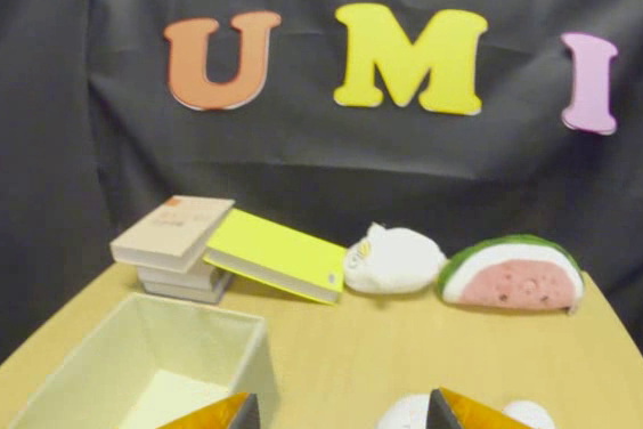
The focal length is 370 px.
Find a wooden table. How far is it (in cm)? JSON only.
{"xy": [361, 351], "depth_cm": 55.9}
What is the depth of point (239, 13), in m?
0.725
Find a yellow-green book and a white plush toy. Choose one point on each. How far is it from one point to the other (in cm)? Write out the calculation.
Yellow-green book: pixel (278, 255), depth ≈ 67.3 cm
White plush toy: pixel (392, 261), depth ≈ 66.0 cm
Offset across the image ≈ 20.9 cm
Depth offset = 67.3 − 66.0 = 1.3 cm
Total distance = √(offset across the image² + depth offset²) = √(20.9² + 1.3²) = 20.9 cm
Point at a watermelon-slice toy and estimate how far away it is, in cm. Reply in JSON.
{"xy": [513, 274], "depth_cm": 62.0}
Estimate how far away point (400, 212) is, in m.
0.922
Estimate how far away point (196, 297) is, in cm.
63.6
